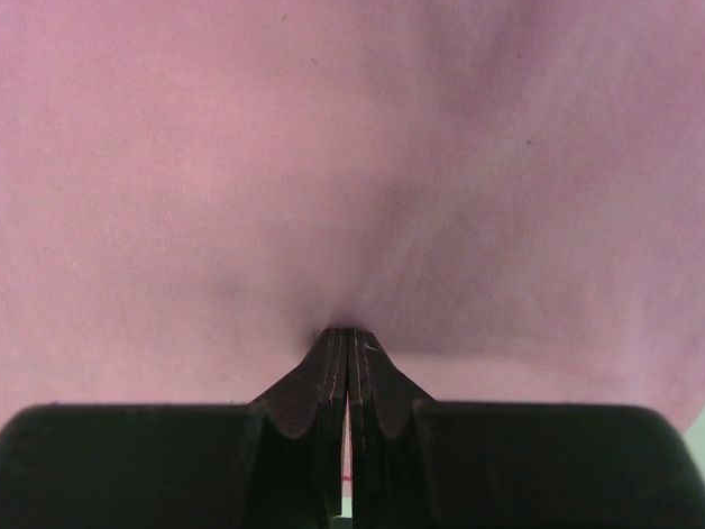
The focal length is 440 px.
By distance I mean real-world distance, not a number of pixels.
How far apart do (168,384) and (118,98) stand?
10.1 centimetres

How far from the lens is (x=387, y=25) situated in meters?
0.094

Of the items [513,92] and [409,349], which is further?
[409,349]

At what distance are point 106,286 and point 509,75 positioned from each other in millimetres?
126

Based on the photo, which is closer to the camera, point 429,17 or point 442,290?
point 429,17

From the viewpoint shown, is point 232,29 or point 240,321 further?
point 240,321

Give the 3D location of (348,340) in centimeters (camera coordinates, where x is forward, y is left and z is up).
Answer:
(12.6, 0.1, -2.2)

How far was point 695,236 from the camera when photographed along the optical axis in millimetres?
122

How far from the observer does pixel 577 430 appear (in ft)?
0.101

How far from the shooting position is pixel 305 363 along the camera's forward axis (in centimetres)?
10.4

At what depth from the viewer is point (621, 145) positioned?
4.29 inches

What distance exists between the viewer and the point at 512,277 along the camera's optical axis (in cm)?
12.9

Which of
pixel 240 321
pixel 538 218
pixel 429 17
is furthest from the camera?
pixel 240 321

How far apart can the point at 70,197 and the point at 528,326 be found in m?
0.137

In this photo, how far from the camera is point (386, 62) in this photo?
3.86 inches

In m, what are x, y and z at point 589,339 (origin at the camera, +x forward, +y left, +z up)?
(0.143, -0.077, -0.024)

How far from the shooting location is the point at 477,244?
12.2cm

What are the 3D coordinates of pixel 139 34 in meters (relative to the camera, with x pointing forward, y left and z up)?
(0.094, 0.046, 0.050)

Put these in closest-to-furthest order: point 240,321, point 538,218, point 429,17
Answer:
point 429,17 → point 538,218 → point 240,321

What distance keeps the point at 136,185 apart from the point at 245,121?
0.035 m

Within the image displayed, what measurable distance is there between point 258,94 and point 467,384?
11.6cm

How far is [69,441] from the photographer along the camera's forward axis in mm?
30

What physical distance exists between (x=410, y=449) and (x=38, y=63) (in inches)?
4.50
